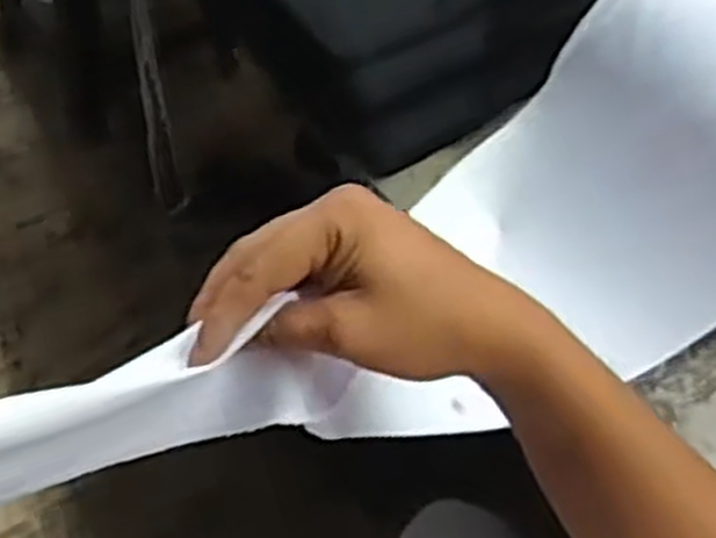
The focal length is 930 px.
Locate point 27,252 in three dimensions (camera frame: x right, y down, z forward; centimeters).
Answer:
(-54.8, -2.3, 148.8)

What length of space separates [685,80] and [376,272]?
0.879 ft

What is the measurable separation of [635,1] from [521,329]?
27.5 cm

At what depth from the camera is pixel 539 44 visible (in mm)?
690

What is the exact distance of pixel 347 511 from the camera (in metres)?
1.340

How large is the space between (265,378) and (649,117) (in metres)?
0.289

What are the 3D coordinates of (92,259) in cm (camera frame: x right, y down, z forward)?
(-43.2, -1.3, 147.8)

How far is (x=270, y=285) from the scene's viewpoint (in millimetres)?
378

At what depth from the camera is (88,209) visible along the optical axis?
1.526 metres

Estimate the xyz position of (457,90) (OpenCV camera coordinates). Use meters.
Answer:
(0.068, -0.126, 0.663)

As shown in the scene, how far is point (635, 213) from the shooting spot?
0.588m

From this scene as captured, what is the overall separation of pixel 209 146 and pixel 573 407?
1.268m

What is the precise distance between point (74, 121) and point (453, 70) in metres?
1.055

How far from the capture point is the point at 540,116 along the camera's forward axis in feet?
1.994

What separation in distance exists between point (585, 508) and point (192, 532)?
3.127ft

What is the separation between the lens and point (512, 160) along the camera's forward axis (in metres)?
0.621

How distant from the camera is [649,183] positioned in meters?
0.576

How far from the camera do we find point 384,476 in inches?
54.02
